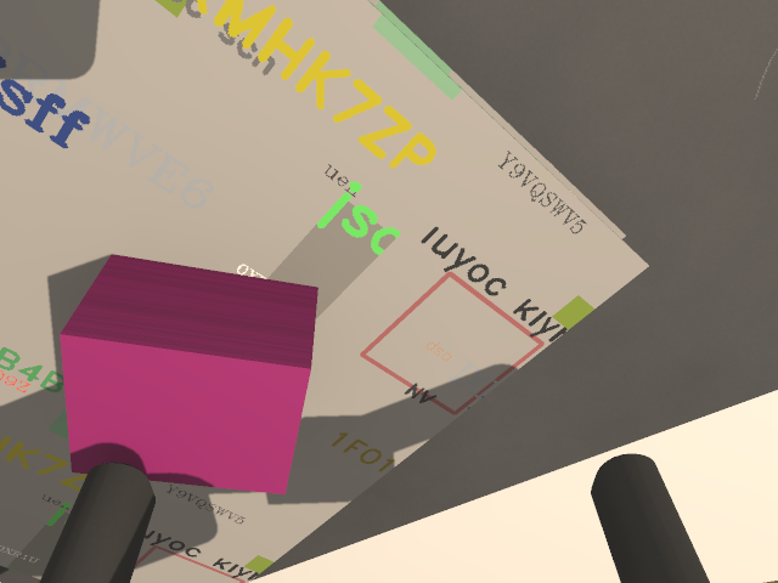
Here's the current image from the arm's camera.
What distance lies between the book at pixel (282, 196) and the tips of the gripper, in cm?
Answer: 6 cm
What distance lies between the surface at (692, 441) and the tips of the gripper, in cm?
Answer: 13 cm
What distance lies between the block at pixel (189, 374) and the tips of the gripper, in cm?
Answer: 4 cm
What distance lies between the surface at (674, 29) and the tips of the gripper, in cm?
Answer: 11 cm
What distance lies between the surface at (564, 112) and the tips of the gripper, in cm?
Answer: 9 cm
